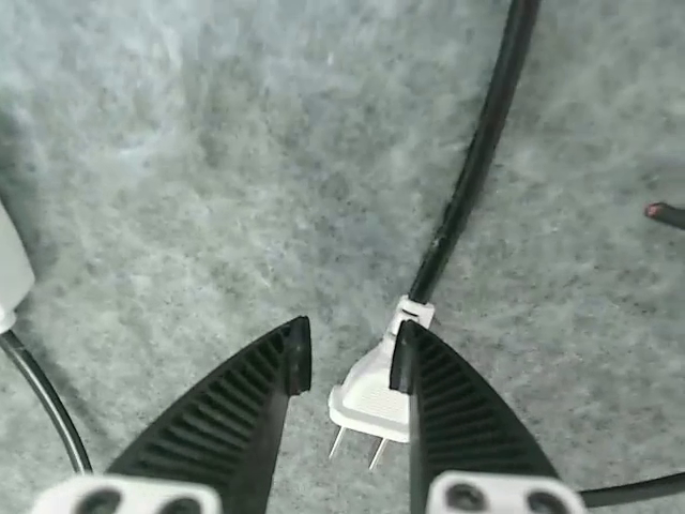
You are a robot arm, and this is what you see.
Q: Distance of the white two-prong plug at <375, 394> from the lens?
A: 13.2cm
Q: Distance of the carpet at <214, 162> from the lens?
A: 11.3cm
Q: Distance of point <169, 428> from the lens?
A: 8.8cm
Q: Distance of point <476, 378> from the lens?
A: 10.3cm
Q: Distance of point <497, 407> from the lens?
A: 9.5cm
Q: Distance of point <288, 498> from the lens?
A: 16.0cm
